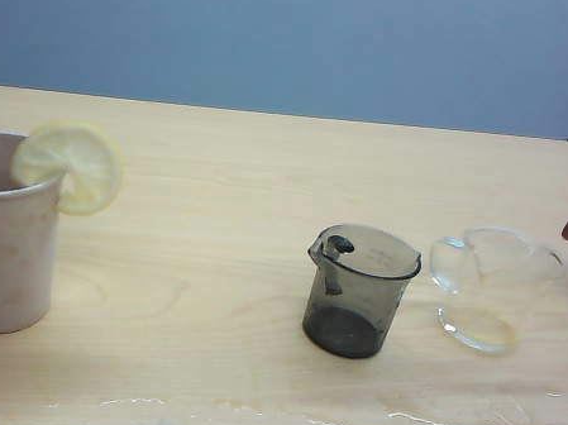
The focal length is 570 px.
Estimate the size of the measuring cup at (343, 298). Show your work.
Physical size ≈ 8.1 cm
Opposite edges: (320, 347), (378, 230)
Apparent size = √((378 - 320)² + (347 - 230)²) = 131 px
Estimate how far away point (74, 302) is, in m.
0.354
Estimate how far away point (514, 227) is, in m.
0.528
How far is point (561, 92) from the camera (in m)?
0.747
